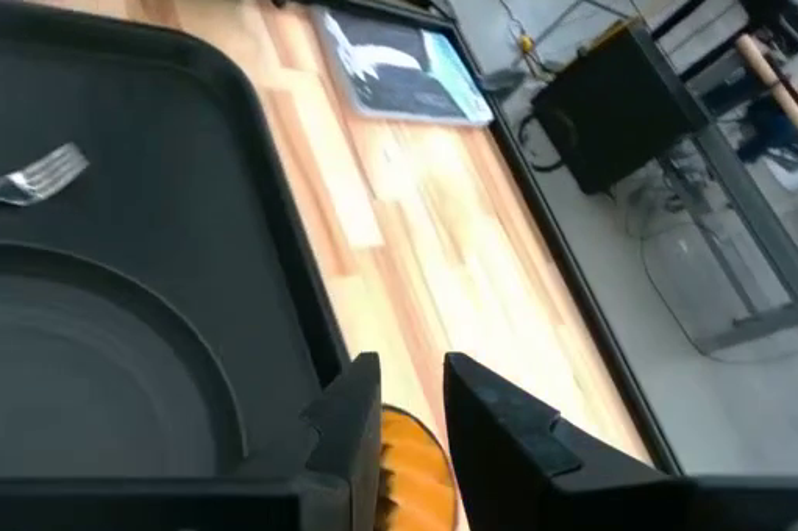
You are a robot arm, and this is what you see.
Would the round black plate at pixel (49, 377) be on the right or left hand side of a person facing the camera head-on?

Right

Would taping a card over the right half of the image leave the fork at pixel (27, 186) mostly uncovered?

Yes

